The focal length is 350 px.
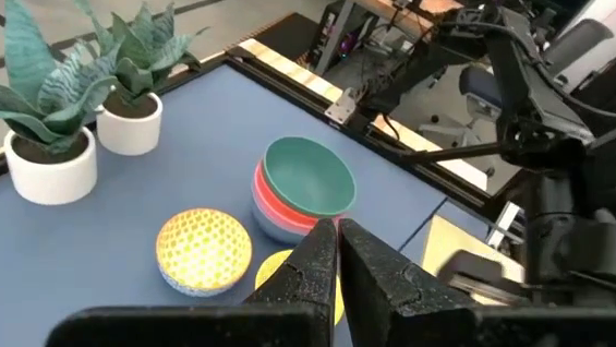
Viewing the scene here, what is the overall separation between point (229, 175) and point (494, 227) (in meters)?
0.585

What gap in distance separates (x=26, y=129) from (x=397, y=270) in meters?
0.488

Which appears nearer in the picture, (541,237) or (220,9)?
(541,237)

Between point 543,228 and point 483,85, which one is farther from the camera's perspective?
point 483,85

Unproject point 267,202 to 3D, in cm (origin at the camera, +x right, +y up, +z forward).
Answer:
(-5.6, -4.0, 49.0)

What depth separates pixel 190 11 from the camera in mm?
2985

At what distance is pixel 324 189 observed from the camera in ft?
1.917

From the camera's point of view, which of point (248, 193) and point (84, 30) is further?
point (84, 30)

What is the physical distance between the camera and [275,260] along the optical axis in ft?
1.549

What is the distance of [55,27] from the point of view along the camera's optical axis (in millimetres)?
2186

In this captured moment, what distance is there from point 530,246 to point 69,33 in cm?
272.5

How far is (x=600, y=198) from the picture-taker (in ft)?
0.941

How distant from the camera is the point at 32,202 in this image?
463 millimetres

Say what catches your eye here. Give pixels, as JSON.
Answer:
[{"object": "plants", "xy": [82, 83]}]

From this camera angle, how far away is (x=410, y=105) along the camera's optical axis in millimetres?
3290

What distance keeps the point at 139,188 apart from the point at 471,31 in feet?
1.781

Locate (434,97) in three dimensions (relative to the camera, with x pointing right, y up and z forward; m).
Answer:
(1.282, 0.767, 3.588)

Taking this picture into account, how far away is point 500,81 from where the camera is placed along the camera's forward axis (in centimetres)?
42.9
